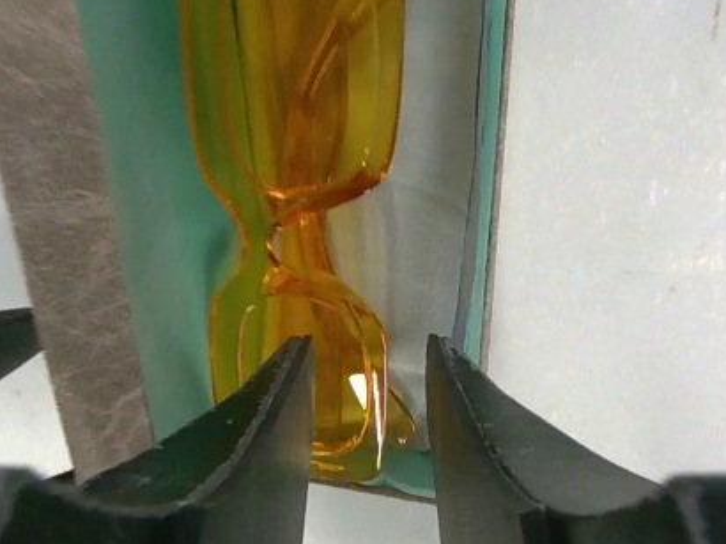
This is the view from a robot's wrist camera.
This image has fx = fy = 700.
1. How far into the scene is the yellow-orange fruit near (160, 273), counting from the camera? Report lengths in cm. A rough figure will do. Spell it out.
not in view
